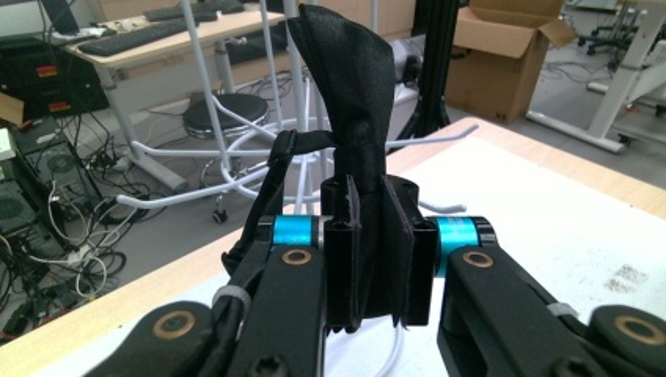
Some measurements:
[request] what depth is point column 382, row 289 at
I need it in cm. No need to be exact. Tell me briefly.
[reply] From the lens, point column 382, row 289 is about 10 centimeters away.
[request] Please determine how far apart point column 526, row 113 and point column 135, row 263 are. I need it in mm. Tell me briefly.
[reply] From point column 526, row 113 to point column 135, row 263 it is 2156 millimeters.
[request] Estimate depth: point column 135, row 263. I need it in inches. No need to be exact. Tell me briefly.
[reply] The depth of point column 135, row 263 is 50 inches.
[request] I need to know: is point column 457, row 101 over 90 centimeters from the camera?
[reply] yes
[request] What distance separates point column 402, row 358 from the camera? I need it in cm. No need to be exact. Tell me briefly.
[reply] The distance between the lens and point column 402, row 358 is 31 centimeters.
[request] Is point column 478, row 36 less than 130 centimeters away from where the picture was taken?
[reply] no
